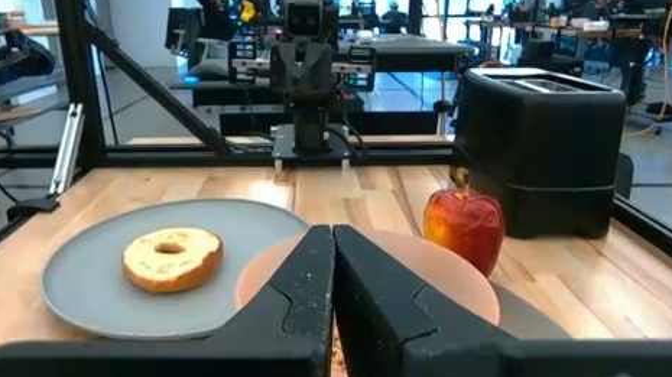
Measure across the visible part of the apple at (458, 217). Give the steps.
Actual size ≈ 7.1 cm
Edge pixels: (430, 200), (501, 244)
Size in the image = √((501 − 430)² + (244 − 200)²) = 84 px
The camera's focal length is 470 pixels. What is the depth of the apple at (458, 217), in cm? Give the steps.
Distance = focal length × actual size / size in the image = 470 × 7.1 / 84 = 39.7 cm
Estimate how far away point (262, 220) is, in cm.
55.2
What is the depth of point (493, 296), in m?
0.301
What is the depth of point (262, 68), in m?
0.613
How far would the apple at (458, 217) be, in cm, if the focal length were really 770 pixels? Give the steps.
Distance = focal length × actual size / size in the image = 770 × 7.1 / 84 = 65.1 cm
